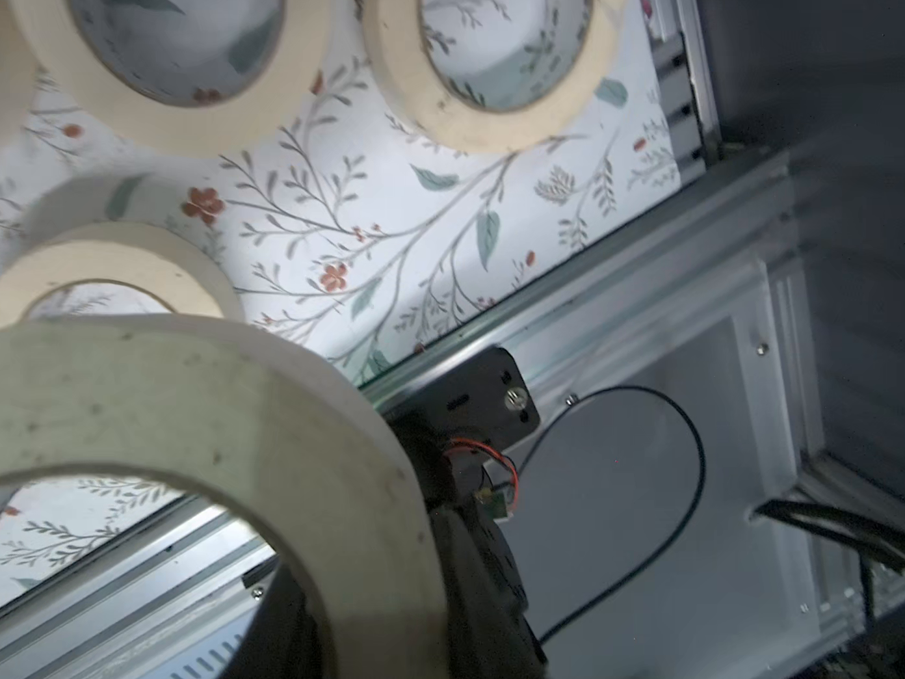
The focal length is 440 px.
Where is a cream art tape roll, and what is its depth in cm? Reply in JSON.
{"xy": [173, 10], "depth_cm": 19.7}
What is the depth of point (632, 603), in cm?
41.3
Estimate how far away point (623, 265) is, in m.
0.29
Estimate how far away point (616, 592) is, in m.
0.40
